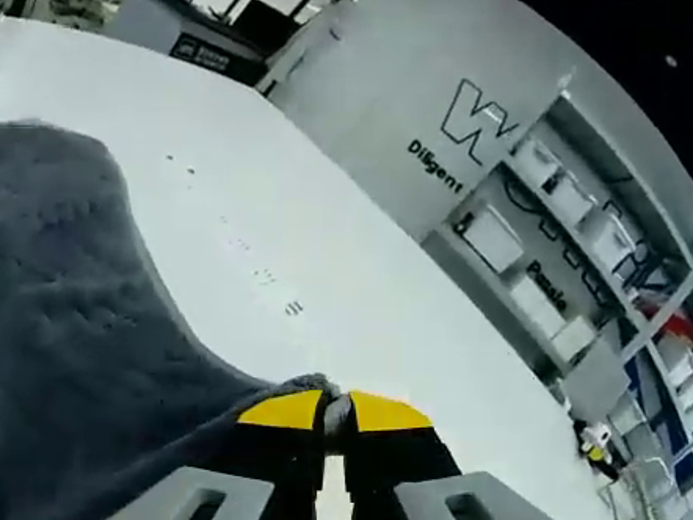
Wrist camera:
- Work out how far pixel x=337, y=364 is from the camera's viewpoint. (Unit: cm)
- 31.1 centimetres
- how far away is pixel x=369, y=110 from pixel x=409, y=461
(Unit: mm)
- 2659 millimetres
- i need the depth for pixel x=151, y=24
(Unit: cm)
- 150.5 centimetres
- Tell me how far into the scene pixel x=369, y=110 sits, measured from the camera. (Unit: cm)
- 242.5 centimetres
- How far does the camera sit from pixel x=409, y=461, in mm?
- 71 millimetres
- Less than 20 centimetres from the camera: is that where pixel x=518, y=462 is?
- no
